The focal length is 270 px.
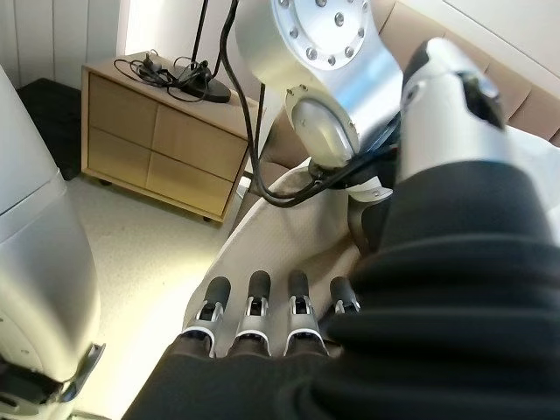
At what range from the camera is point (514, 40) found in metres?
0.877

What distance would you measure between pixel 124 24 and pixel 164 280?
835mm

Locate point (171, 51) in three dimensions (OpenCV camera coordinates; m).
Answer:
(-0.370, -0.564, 0.913)

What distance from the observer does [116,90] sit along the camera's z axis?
64.9cm

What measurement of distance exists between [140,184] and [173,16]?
0.563 metres

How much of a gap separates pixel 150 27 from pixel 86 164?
0.508 m

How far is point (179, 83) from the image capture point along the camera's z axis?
28.70 inches

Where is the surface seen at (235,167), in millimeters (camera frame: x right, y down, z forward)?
(-124, -138, 755)

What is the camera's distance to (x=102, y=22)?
84.5 cm

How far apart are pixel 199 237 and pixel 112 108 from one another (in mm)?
400

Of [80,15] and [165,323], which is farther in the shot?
[80,15]

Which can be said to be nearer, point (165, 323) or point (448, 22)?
point (165, 323)

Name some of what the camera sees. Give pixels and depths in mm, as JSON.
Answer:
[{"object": "wooden bedside cabinet", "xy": [158, 141], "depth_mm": 716}]

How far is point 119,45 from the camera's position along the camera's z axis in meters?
0.880

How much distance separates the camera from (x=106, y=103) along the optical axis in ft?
2.181

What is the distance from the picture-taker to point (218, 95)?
2.577ft

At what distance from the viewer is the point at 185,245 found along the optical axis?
756 millimetres
